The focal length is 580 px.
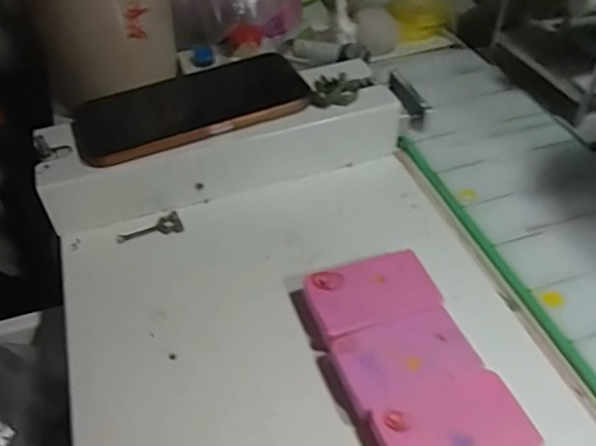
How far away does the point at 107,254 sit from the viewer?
38.4 cm

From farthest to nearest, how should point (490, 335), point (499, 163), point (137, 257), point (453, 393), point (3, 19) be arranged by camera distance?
1. point (3, 19)
2. point (499, 163)
3. point (137, 257)
4. point (490, 335)
5. point (453, 393)

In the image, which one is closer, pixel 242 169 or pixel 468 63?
pixel 242 169

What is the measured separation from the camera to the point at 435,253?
377 millimetres

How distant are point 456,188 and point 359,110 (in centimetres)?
8.7

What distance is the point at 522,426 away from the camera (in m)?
0.271

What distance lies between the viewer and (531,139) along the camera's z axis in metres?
0.450

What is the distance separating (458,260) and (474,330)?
0.062 meters

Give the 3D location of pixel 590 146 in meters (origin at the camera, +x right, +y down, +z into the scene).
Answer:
(0.221, -0.057, 0.456)

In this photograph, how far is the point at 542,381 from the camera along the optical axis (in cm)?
30.2

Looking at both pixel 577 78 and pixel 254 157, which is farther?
pixel 577 78

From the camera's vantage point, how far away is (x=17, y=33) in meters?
0.759

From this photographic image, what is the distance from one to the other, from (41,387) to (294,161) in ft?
0.764

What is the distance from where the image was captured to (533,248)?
0.369 meters

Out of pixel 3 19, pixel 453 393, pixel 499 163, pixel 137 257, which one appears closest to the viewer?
pixel 453 393

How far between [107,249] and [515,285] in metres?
0.263

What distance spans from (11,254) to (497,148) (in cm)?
42.2

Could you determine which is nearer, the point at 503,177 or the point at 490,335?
the point at 490,335

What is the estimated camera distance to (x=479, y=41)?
0.580m

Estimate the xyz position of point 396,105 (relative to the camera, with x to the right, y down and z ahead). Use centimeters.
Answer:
(7.0, -8.4, 42.4)

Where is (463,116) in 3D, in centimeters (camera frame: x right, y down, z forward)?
(13.2, -8.5, 47.3)

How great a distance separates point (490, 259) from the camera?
0.371m

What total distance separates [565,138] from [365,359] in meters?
0.265
